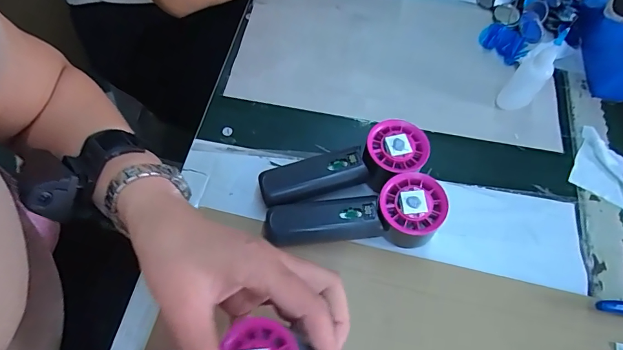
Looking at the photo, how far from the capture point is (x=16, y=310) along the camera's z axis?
246 millimetres

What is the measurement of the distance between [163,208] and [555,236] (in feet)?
1.18

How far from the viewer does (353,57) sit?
0.49 metres

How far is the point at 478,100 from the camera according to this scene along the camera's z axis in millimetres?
471

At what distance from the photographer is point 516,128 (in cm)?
45.3

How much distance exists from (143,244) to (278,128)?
8.62 inches

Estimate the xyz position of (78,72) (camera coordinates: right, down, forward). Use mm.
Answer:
(-213, -94, 368)

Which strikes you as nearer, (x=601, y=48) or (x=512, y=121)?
(x=512, y=121)

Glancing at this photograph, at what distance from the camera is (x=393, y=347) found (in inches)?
13.68

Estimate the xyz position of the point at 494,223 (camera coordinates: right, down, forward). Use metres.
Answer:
(0.180, 0.047, 0.397)

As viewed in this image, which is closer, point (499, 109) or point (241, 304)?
point (241, 304)

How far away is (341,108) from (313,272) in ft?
0.75

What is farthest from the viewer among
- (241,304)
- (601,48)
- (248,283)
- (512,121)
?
(601,48)

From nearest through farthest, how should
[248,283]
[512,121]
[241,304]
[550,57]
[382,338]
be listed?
[248,283] < [241,304] < [382,338] < [550,57] < [512,121]

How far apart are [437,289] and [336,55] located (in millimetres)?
292

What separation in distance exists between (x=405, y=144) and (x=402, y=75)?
0.15 meters

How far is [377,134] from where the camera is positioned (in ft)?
1.25

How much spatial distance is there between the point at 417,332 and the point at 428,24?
37.5 centimetres

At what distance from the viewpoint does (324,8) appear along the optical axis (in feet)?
1.73

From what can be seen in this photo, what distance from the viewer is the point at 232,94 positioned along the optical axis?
45.7 centimetres

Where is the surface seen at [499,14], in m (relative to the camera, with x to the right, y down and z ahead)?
(0.248, -0.211, 0.531)

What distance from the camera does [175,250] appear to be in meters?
0.24

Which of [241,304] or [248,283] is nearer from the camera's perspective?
[248,283]
